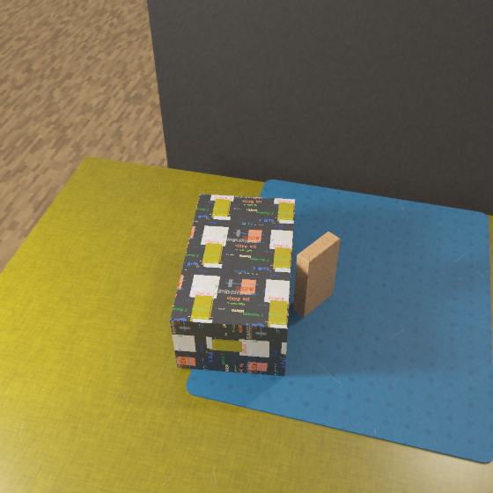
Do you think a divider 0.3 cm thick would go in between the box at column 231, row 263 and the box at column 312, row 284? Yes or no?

yes

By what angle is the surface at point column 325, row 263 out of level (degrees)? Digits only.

90

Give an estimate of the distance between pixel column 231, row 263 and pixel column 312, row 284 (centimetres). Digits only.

8.9

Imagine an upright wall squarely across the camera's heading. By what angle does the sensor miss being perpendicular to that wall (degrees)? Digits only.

45

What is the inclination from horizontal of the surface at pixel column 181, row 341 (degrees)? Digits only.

90

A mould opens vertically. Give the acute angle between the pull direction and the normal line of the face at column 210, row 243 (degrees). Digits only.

0

